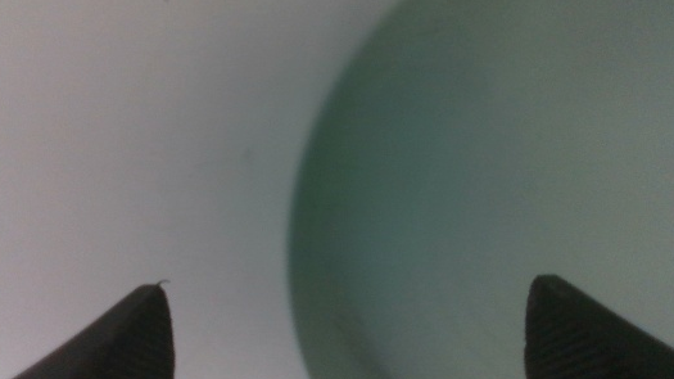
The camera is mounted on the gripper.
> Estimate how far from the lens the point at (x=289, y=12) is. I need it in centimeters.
16.2 cm, roughly.
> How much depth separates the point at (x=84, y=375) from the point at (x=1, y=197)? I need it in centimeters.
8.8 cm.
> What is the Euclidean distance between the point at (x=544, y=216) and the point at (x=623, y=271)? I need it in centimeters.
~3.1 cm
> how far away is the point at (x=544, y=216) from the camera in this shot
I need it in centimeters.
I'd estimate 17.5 cm.
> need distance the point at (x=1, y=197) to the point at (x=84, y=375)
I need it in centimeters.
Approximately 11.1 cm.
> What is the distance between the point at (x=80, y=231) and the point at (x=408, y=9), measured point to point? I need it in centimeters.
Somewhere around 11.6 cm.
